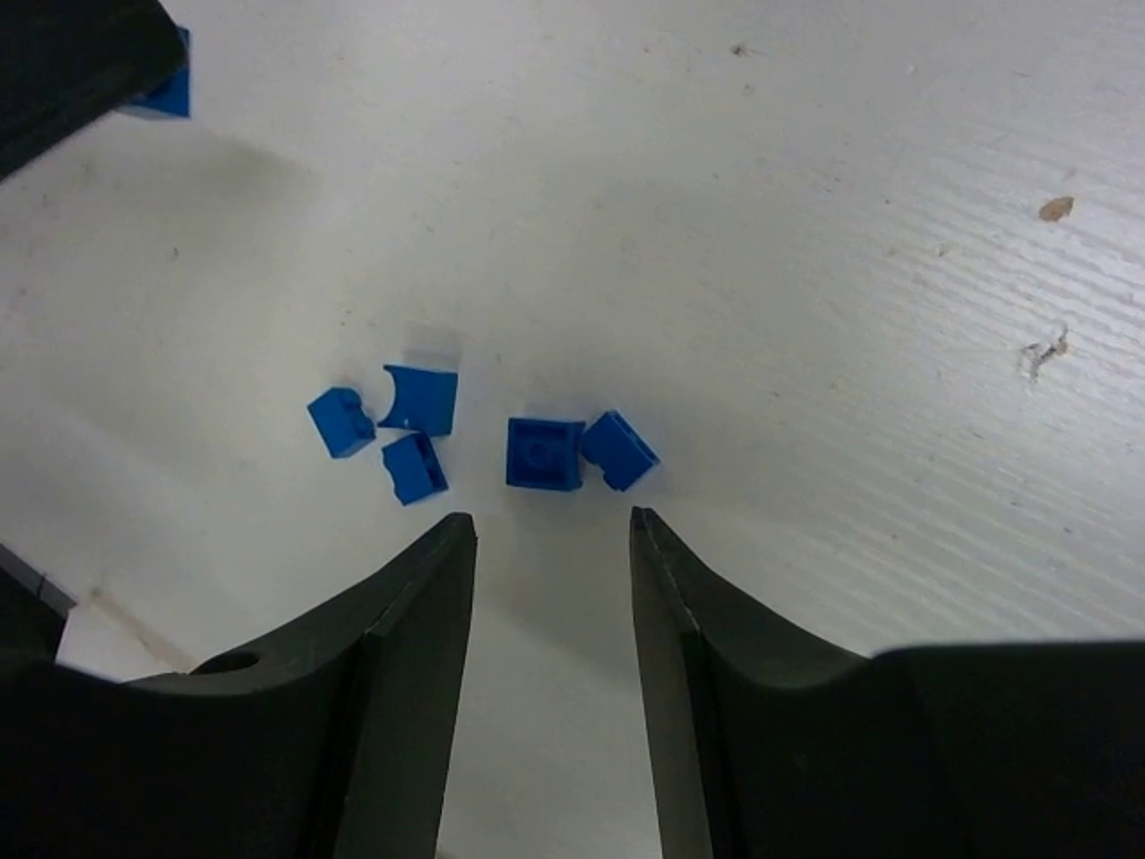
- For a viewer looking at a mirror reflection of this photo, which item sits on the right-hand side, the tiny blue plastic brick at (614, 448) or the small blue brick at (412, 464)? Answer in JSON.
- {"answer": "the small blue brick"}
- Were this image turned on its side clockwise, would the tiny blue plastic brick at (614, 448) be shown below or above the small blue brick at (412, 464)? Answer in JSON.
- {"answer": "below"}
